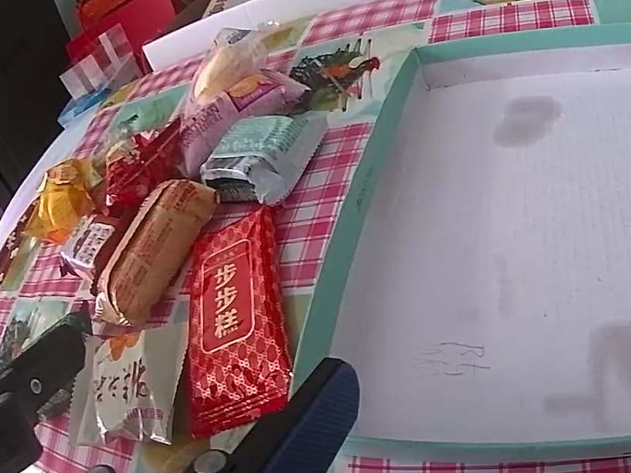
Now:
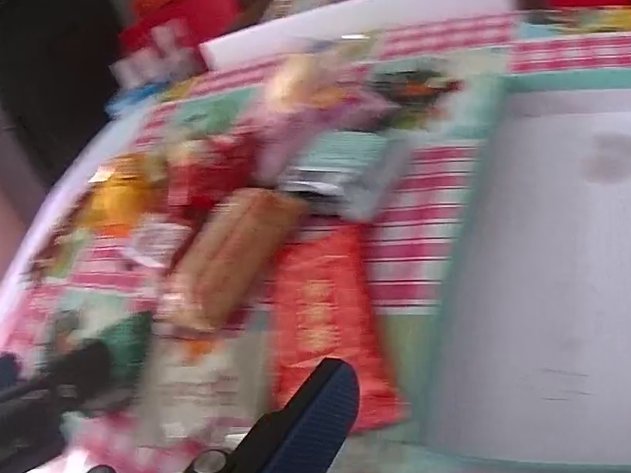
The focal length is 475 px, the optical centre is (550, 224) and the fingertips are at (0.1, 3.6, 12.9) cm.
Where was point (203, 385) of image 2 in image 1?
[126, 378]
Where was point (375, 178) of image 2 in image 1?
[288, 160]
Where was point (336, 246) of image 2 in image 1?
[245, 230]
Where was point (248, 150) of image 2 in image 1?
[174, 144]
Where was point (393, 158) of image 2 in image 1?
[307, 139]
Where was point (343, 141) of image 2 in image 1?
[256, 126]
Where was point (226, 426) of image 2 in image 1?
[149, 418]
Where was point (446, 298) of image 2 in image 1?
[344, 274]
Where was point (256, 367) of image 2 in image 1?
[176, 357]
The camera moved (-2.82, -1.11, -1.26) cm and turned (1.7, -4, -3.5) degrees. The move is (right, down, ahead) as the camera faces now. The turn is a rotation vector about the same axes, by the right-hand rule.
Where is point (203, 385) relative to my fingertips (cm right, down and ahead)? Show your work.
In image 1: (126, 378)
Lens distortion: too large to triangulate
Estimated depth ≈ 16.5 cm
Right of the camera ≈ -15.9 cm
Down from the camera ≈ 7.4 cm
From the fingertips = (right, down, depth) - fingertips = (-15.9, 7.4, 16.5) - (0.1, 3.6, 12.9) = (-16.0, 3.8, 3.6) cm
If I closed now, would that point be between the fingertips? no
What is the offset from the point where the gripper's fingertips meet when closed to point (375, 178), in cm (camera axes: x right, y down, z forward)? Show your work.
In image 1: (288, 160)
Lens distortion: too large to triangulate
Estimated depth ≈ 25.6 cm
Right of the camera ≈ -9.9 cm
Down from the camera ≈ -2.6 cm
From the fingertips = (right, down, depth) - fingertips = (-9.9, -2.6, 25.6) - (0.1, 3.6, 12.9) = (-10.0, -6.2, 12.7) cm
If I closed now, would that point be between the fingertips? no
